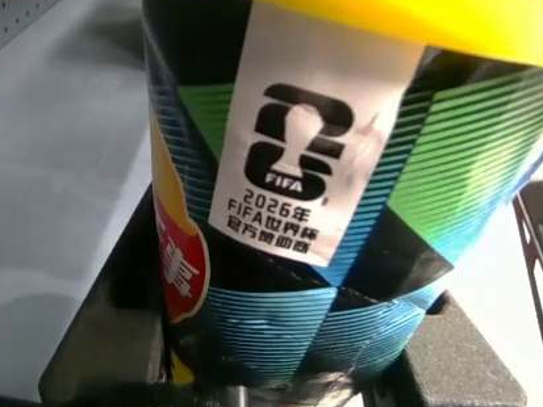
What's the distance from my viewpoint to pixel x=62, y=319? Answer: 20.4 centimeters
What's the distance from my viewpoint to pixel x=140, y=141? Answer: 34.0 centimeters
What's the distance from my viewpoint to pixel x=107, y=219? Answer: 26.6 centimeters
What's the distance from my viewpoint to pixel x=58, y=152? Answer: 29.8 centimeters
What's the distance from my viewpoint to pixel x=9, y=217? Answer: 24.1 centimeters
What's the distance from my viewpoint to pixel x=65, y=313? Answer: 20.7 centimeters
